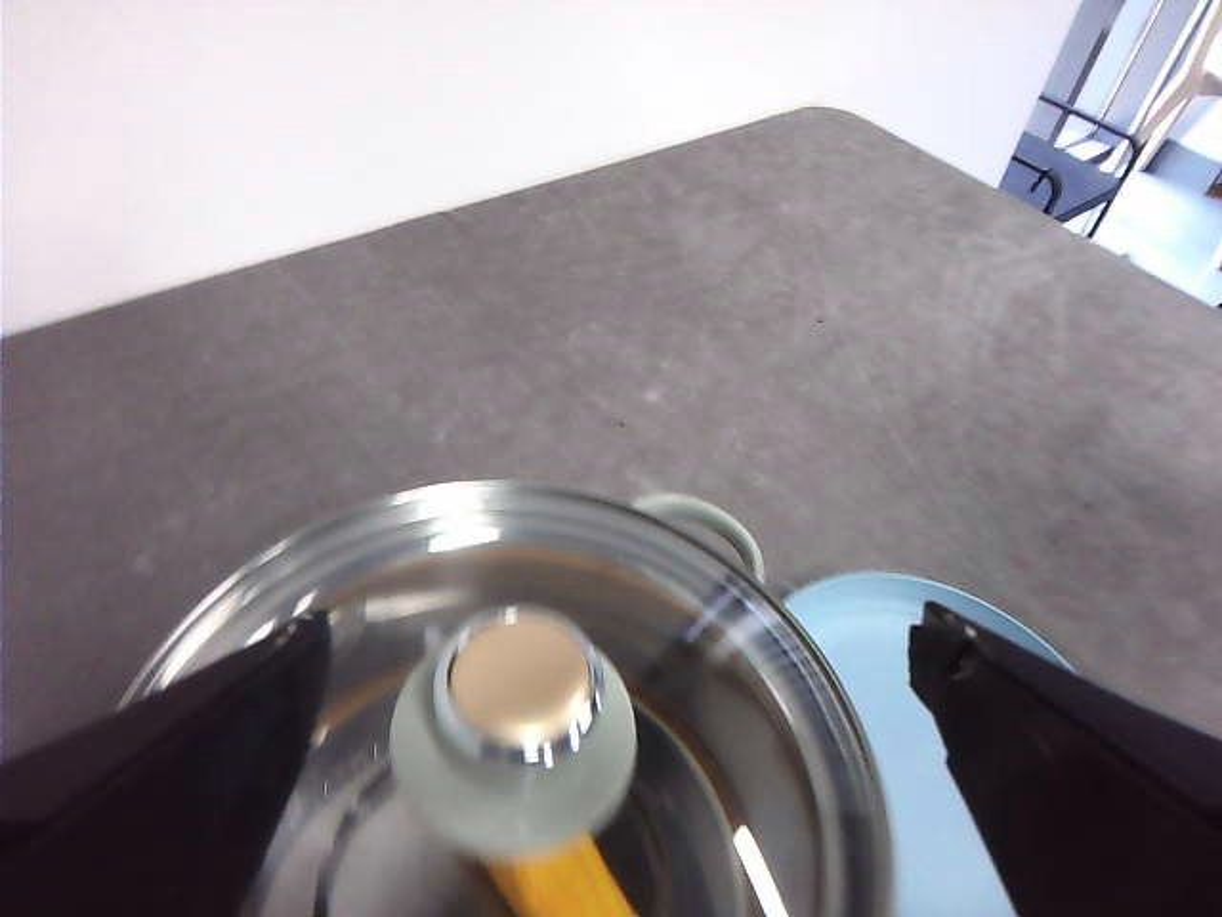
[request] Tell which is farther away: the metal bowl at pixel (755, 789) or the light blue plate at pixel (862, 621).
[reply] The light blue plate
